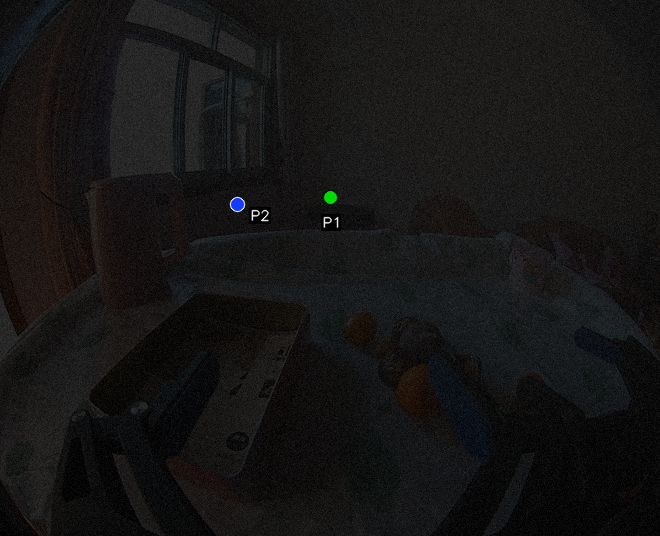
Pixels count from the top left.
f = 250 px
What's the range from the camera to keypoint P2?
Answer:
It's about 5.7 feet away.
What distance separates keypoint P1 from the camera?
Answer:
About 8.2 feet from the camera.
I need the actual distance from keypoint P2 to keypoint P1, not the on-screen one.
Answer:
3.6 feet
